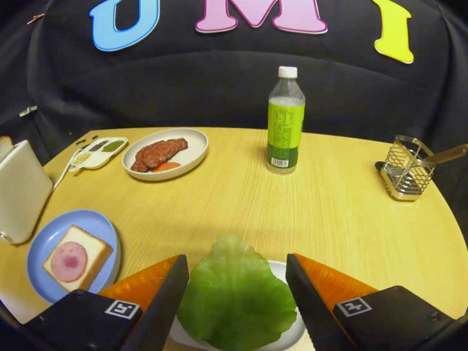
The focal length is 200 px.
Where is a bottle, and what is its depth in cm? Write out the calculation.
Pixel: (286, 121)
Opposite edges: (267, 116), (303, 119)
Span in pixels = sqrt((303 - 267)^2 + (119 - 116)^2) = 36 px
Actual span: about 5.8 cm
Depth = focal length * actual span / span in pixels = 200 * 5.8 / 36 = 32.2 cm
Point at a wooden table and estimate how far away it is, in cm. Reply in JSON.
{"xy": [334, 208], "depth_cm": 30.3}
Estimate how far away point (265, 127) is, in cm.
60.9
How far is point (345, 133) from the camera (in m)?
0.593
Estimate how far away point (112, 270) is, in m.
0.192
